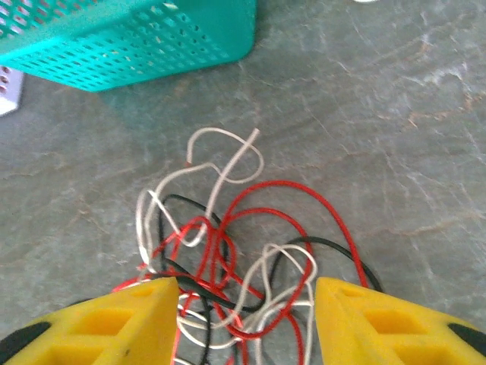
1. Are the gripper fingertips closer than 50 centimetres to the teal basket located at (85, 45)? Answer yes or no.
Yes.
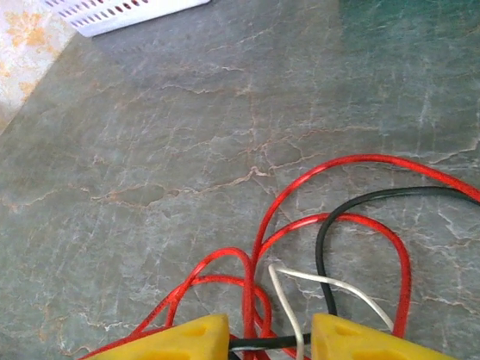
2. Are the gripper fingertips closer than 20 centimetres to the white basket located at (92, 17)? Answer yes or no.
No.
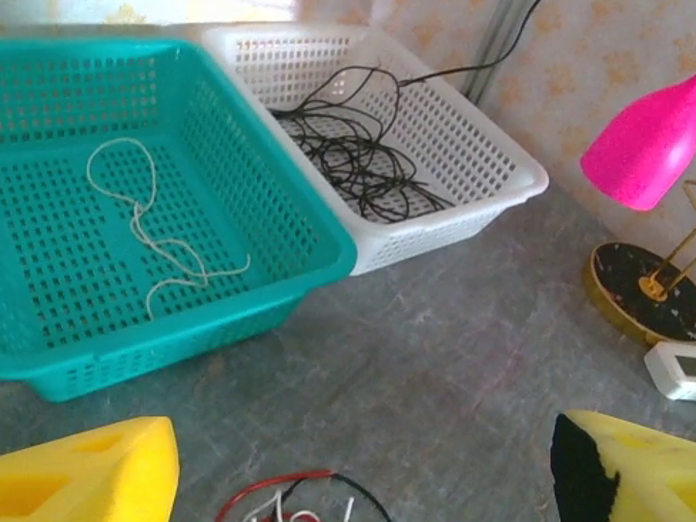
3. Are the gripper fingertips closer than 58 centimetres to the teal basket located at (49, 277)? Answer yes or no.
Yes.
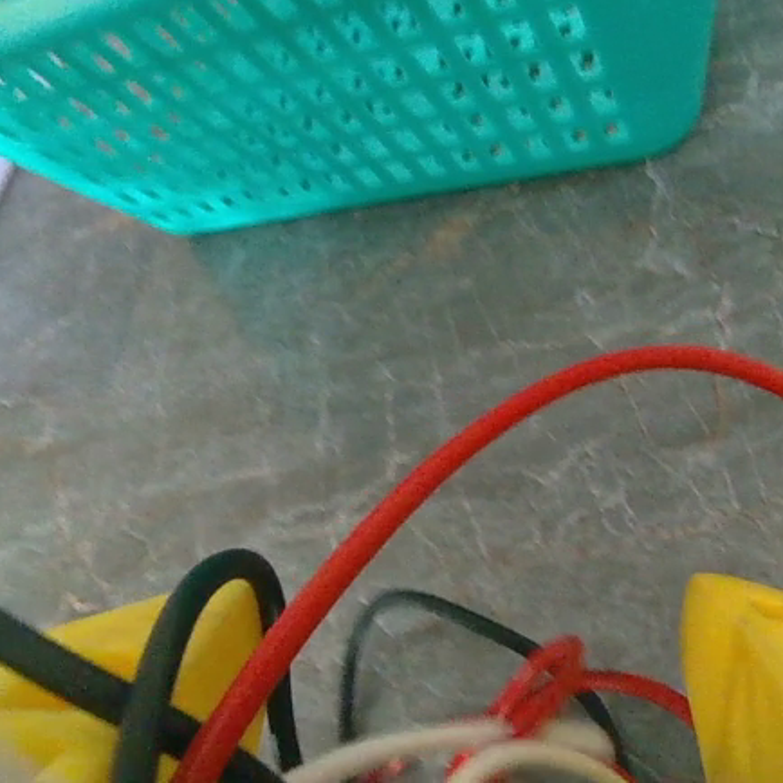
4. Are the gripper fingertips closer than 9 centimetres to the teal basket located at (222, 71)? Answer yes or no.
No.
